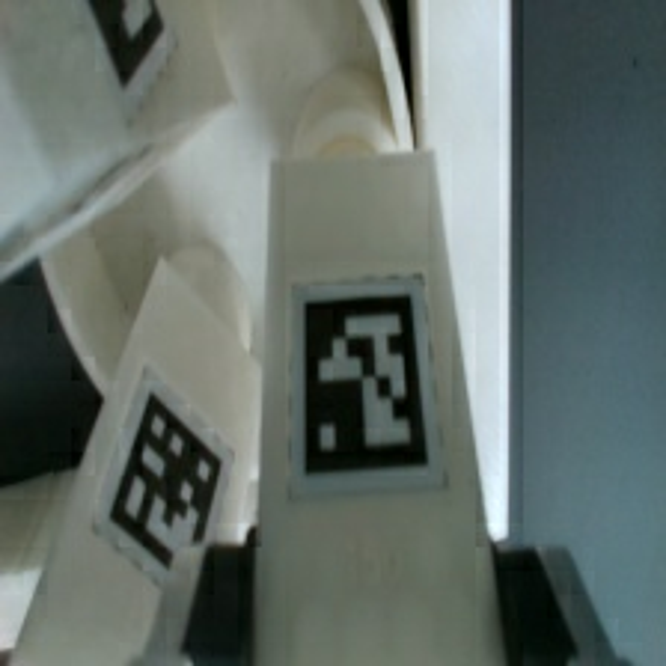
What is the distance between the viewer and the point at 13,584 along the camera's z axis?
0.165 m

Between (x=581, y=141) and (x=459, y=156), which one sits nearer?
(x=459, y=156)

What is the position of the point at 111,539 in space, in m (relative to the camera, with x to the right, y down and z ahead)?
(-0.049, 0.026, 0.101)

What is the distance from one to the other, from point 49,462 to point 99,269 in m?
0.069

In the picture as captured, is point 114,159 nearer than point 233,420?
Yes

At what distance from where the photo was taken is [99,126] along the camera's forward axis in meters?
0.068

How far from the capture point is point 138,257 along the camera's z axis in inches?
5.97

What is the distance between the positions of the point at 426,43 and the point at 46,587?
0.341ft

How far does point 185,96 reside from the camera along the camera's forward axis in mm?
96

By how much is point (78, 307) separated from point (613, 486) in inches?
7.78

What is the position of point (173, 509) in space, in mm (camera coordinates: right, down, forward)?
(-39, 24, 111)

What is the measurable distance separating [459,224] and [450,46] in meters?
0.026

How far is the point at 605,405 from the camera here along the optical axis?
0.177 meters

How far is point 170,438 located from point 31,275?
84mm

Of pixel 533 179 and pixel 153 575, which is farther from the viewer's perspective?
pixel 533 179

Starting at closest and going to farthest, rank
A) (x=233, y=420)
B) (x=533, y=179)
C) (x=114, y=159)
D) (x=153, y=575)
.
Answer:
(x=114, y=159) → (x=153, y=575) → (x=233, y=420) → (x=533, y=179)

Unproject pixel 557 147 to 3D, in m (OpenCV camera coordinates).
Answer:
(0.069, -0.032, 0.147)

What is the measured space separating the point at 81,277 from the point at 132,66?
7.6cm

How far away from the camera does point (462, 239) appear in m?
0.125

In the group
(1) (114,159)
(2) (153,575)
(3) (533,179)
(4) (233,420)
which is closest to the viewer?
(1) (114,159)

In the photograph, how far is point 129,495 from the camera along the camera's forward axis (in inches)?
4.18

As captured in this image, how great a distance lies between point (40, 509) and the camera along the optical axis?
0.547 feet

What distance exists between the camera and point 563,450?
7.25 inches
